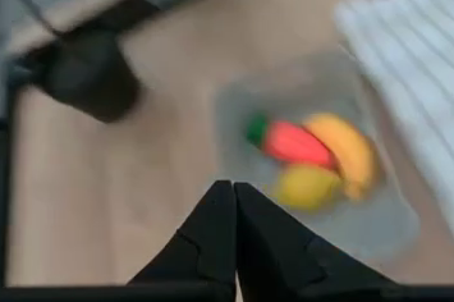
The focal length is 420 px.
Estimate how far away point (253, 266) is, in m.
0.083
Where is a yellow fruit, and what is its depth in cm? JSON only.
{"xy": [333, 129], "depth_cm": 38.1}
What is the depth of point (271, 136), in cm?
40.1
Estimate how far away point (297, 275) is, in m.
0.062
